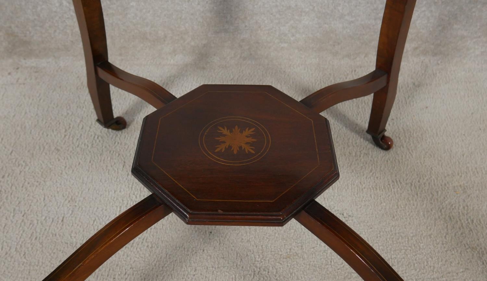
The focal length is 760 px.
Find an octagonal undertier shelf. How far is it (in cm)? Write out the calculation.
Pixel: (235, 156)
Endpoints: (136, 153), (335, 159)
Apparent size = sqrt((335 - 136)^2 + (159 - 153)^2) = 199 px
Real size ≈ 28.0 cm
Depth = focal length * real size / apparent size = 760 * 28.0 / 199 = 106.9 cm
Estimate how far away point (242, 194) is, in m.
1.01
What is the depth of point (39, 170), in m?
1.37
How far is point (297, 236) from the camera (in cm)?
126.9
